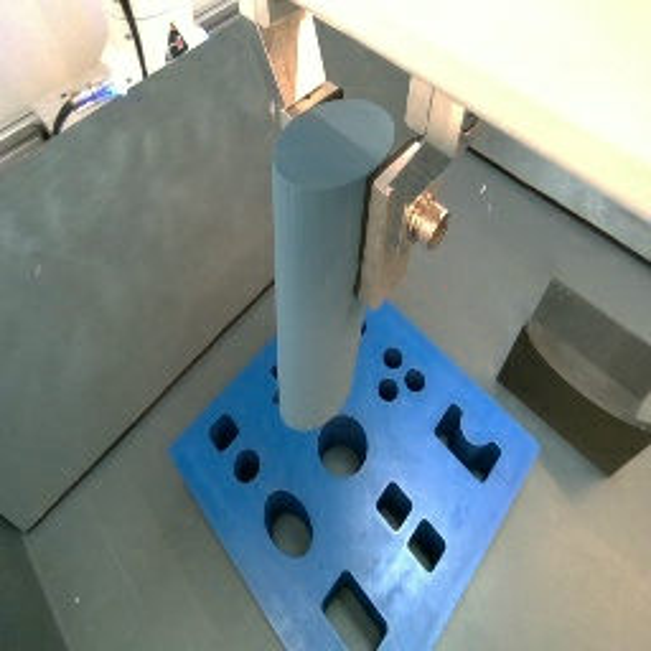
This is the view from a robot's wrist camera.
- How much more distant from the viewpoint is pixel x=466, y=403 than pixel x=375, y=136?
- Something like 9.2 in.
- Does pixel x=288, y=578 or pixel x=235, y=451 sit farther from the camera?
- Pixel x=235, y=451, by depth.
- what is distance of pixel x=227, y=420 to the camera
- Close to 14.4 in.
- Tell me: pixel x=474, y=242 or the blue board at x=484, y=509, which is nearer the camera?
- The blue board at x=484, y=509, I think.
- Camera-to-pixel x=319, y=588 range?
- I'd say 11.6 in.
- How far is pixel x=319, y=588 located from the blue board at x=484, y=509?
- Roughly 5.4 in in a straight line.
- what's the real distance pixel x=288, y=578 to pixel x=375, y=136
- approx 10.2 in
